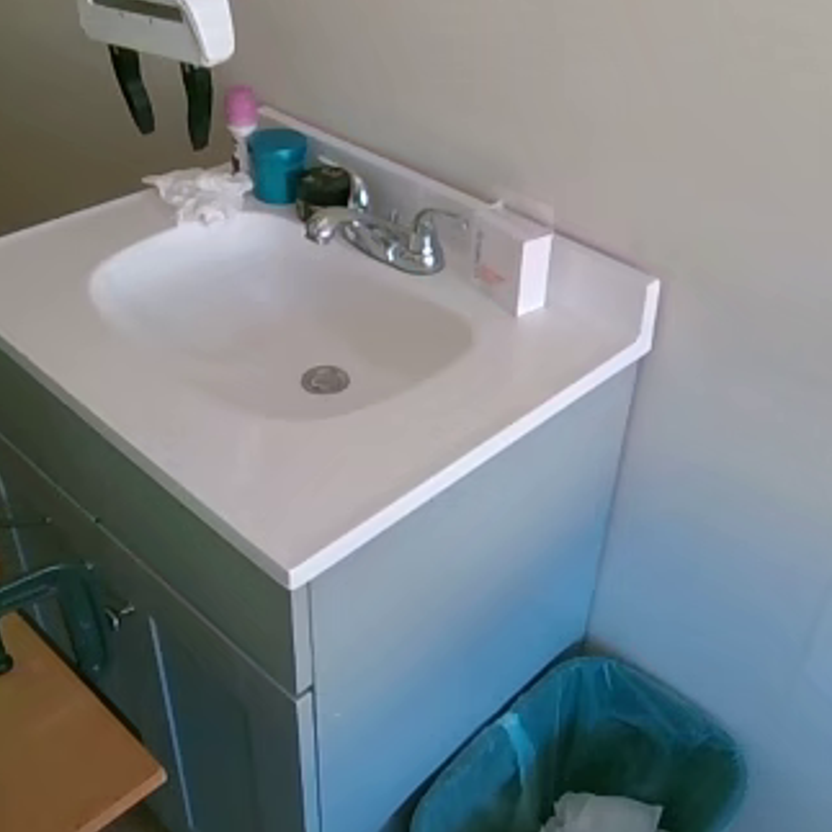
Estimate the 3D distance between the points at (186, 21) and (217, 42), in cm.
3.3
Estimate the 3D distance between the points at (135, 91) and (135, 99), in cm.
0.8
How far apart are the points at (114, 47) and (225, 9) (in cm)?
16.2
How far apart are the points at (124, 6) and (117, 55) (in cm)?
6.6
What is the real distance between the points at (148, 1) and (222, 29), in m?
0.083
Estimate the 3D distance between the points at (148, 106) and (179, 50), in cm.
12.9
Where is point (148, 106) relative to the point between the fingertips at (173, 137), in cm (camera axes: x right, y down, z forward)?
-3.0, -3.5, 1.0
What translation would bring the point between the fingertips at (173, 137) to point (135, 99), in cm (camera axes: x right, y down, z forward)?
-3.9, -3.9, -0.7
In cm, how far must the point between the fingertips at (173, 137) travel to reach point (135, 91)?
6.1
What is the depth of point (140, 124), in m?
1.076
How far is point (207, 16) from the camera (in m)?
0.930
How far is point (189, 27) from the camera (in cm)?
94.0
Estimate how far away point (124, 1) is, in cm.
98.4
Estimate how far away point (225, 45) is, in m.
0.954
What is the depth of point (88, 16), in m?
1.026
